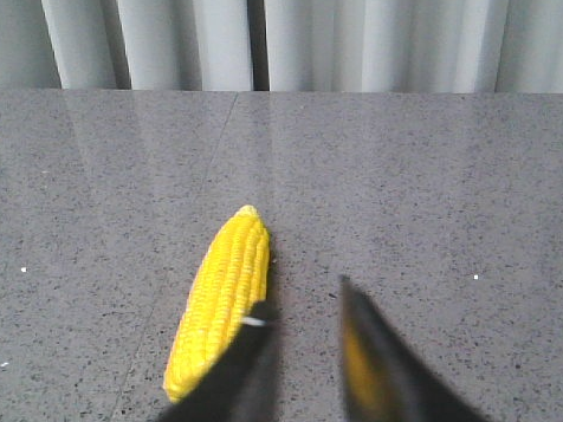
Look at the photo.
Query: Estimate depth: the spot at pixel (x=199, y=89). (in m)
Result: 0.766 metres
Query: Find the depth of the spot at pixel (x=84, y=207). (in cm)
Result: 51.8 centimetres
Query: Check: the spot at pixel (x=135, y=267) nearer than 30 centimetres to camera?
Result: no
